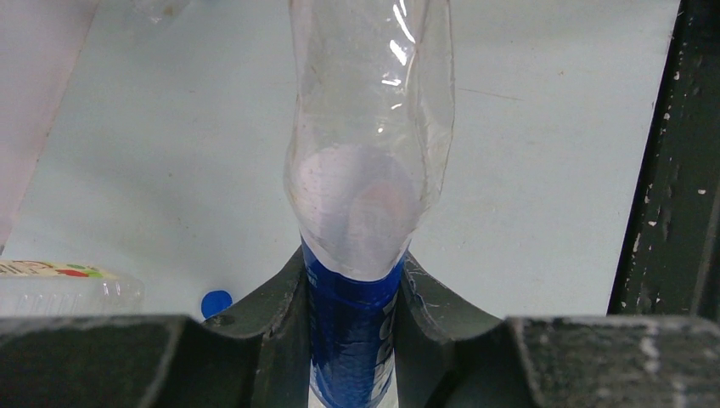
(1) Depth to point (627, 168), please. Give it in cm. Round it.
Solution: 28 centimetres.
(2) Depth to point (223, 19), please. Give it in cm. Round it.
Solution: 45 centimetres.
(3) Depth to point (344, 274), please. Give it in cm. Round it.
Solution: 9 centimetres.
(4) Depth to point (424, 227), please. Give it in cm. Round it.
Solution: 32 centimetres.
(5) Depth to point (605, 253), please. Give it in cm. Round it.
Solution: 27 centimetres.
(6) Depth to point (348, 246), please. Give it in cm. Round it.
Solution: 9 centimetres.
